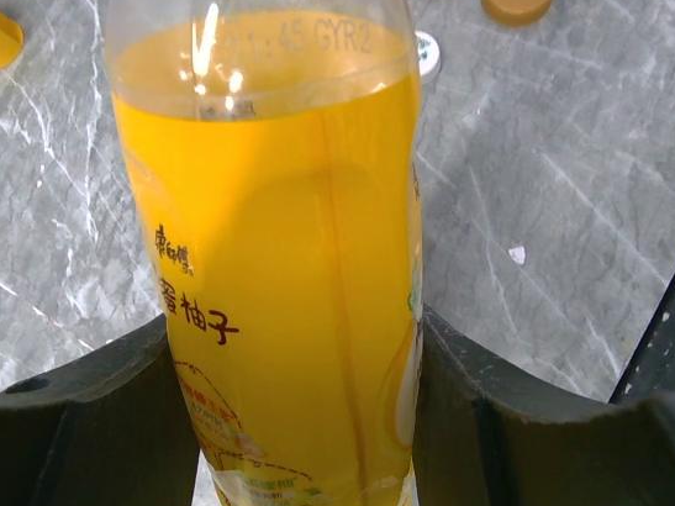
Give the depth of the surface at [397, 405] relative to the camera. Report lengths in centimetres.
I'd estimate 9.4 centimetres.
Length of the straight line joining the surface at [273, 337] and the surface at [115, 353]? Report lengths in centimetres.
About 3.9 centimetres.
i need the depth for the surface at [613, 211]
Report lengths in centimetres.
Its depth is about 25.7 centimetres.
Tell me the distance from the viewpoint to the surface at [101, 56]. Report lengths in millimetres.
324 millimetres from the camera.
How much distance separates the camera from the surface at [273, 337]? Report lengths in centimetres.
It's about 7.2 centimetres away.
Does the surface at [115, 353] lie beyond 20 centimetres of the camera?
No
